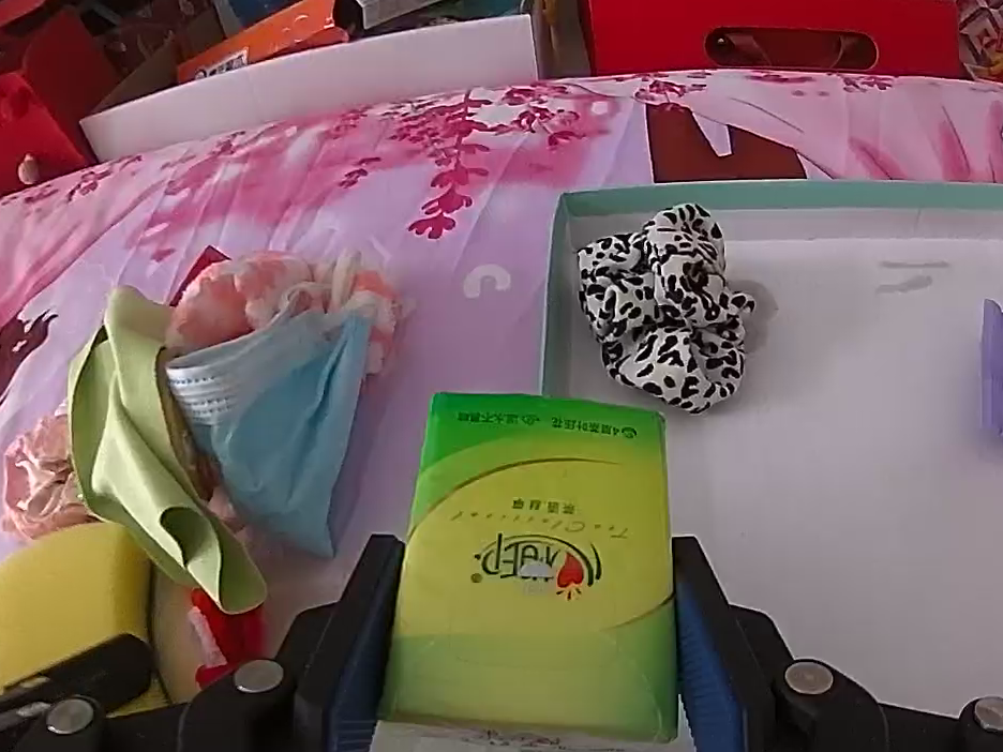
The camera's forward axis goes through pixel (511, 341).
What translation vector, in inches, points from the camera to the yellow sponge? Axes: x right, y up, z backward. (-5.6, -2.6, -6.6)
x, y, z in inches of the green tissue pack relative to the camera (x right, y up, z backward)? (0.1, -1.4, -3.9)
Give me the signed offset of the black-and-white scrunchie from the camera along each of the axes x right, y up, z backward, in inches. (1.8, 0.9, -8.2)
